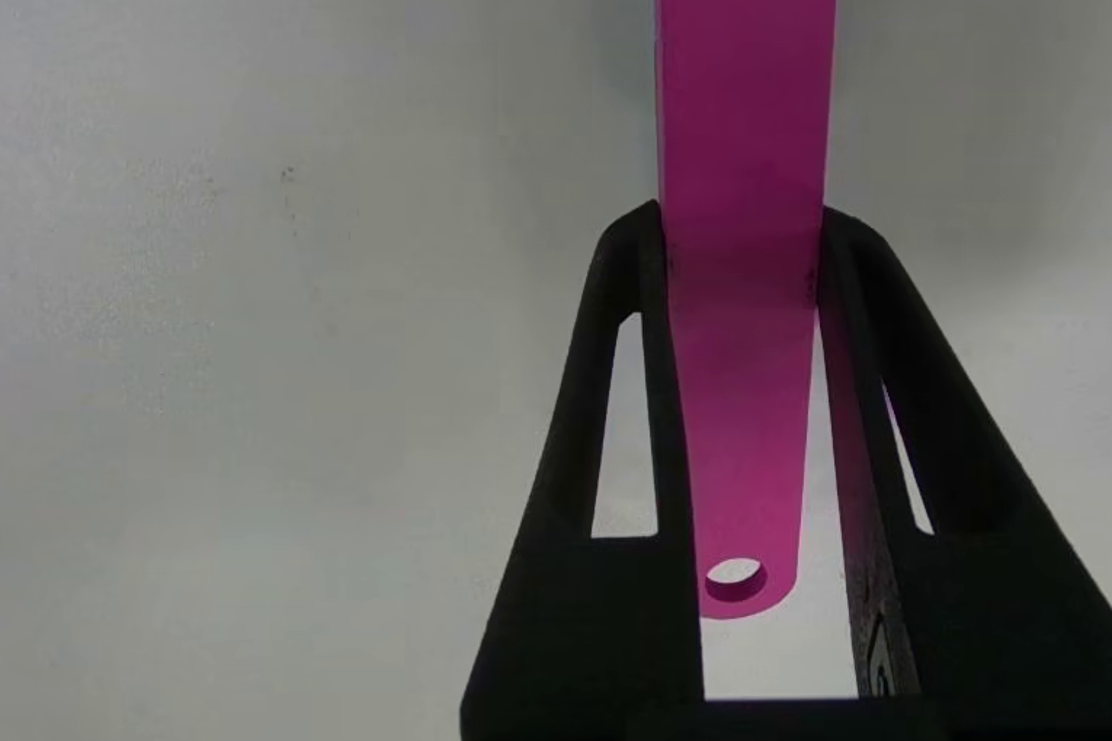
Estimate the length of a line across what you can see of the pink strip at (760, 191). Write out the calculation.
Actual size ≈ 1.9 cm
Edges: (662, 191), (823, 191)
Size in the image = 823 - 662 = 161 px
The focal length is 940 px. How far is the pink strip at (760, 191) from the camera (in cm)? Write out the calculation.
Depth = focal length · actual size / size in the image = 940 · 1.9 / 161 = 11.1 cm
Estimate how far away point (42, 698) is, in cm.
18.5
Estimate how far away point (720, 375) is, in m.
0.123
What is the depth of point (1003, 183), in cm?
13.9
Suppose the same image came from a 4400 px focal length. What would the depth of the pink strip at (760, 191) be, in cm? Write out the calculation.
Depth = focal length · actual size / size in the image = 4400 · 1.9 / 161 = 51.9 cm
